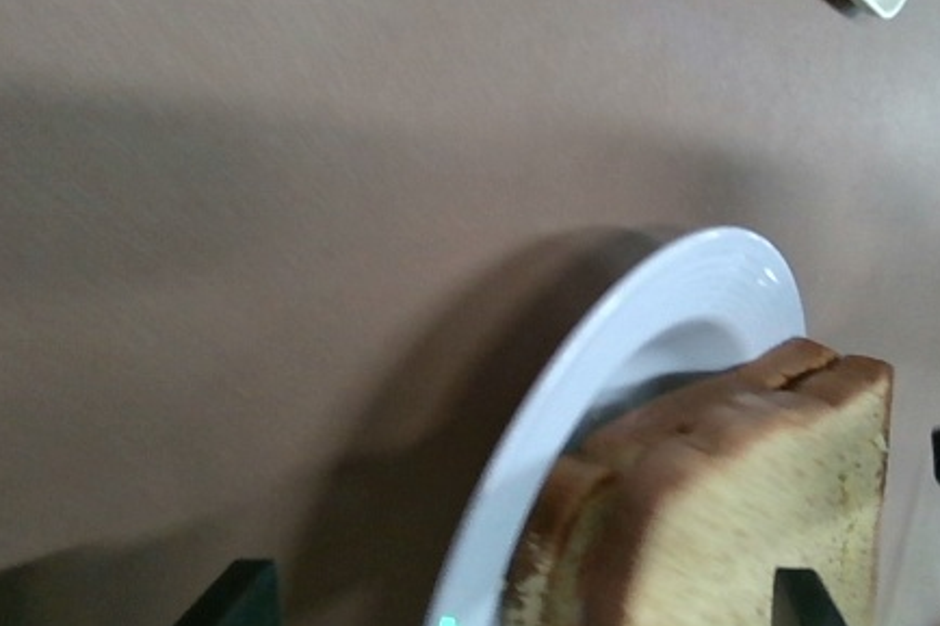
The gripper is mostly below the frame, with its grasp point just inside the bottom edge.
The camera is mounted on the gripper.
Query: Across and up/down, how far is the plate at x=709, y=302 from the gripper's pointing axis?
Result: Right 5.1 centimetres, then up 5.1 centimetres
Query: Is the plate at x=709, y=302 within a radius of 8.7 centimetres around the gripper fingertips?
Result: No
